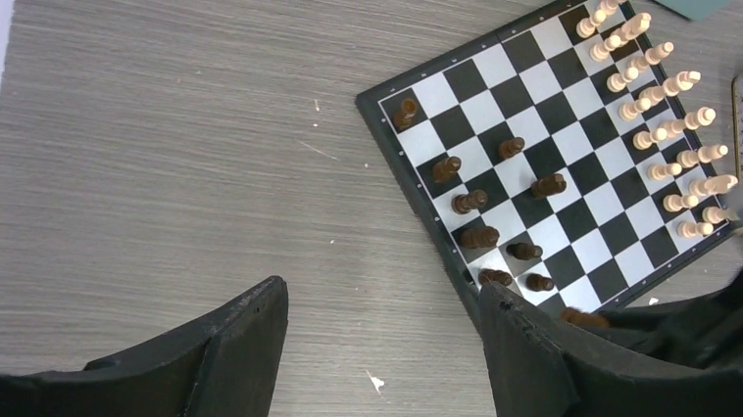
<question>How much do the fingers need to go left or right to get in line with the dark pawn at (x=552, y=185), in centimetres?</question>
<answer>Right: 13.7 cm</answer>
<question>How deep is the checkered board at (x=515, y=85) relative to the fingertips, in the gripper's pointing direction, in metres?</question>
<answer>0.267 m</answer>
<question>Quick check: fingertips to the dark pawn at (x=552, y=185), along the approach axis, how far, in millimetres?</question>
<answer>174 mm</answer>
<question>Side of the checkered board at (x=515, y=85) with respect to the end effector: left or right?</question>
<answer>Right</answer>
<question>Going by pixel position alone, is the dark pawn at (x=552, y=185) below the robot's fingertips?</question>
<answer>No</answer>
